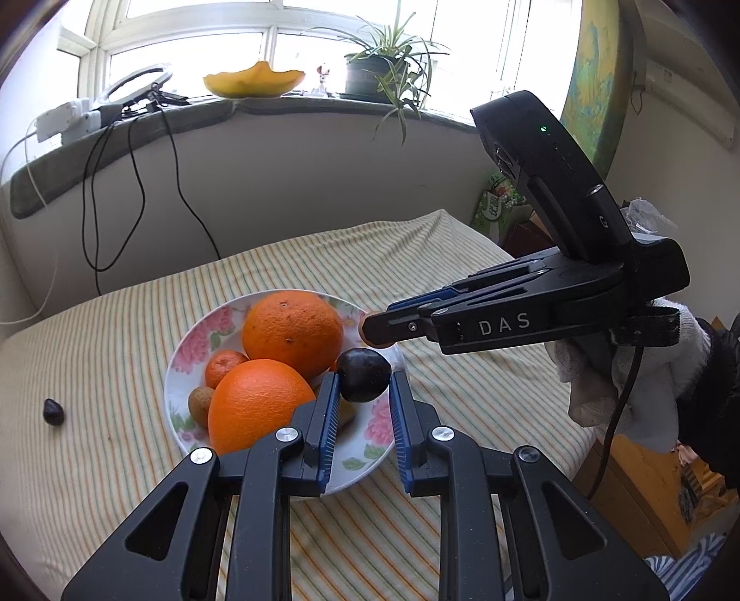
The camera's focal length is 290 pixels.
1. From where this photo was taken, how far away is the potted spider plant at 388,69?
Estimated at 36.8 cm.
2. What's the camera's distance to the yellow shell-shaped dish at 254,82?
That's 31.3 cm.
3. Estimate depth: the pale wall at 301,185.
Approximately 47.5 cm.
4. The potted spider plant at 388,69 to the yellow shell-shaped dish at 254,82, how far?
23.0 cm
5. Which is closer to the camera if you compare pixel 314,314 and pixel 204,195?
Pixel 314,314 is nearer.
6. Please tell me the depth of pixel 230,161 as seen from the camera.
Depth: 37.1 cm.
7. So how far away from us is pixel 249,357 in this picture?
Approximately 18.7 cm.
